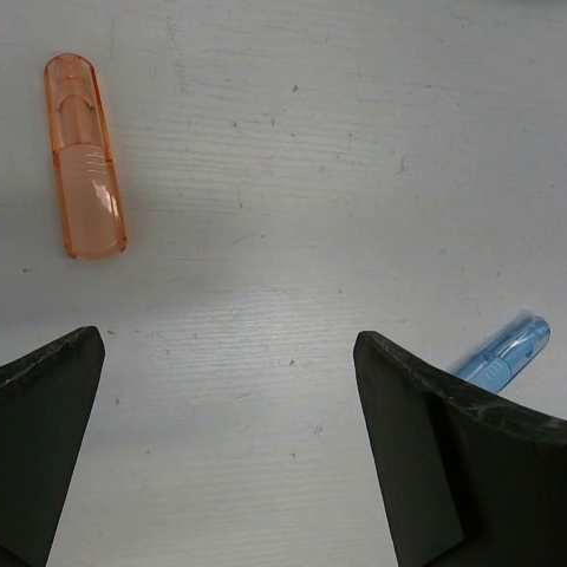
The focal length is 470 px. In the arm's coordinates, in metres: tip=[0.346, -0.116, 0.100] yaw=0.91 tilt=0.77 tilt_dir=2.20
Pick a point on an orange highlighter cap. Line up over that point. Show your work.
Orange highlighter cap: at (82, 154)
Spot straight below the gripper: (189, 298)
Offset right in the picture ≈ -0.047 m
Offset up in the picture ≈ 0.066 m
Picture right, in the arm's axes = (cos(yaw), sin(yaw)) = (cos(0.91), sin(0.91)) = (0.614, 0.790)
Picture up, in the arm's axes = (-sin(yaw), cos(yaw)) = (-0.790, 0.614)
Move = offset right * picture right + offset up * picture up = -0.047 * (0.614, 0.790) + 0.066 * (-0.790, 0.614) = (-0.081, 0.003) m
Goal = tip + move = (0.346, -0.116) + (-0.081, 0.003) = (0.265, -0.113) m
Distance to move = sqrt((-0.081)^2 + 0.003^2) = 0.081 m
Already lined up (within 0.02 m)? 0.081 >= 0.02, so no
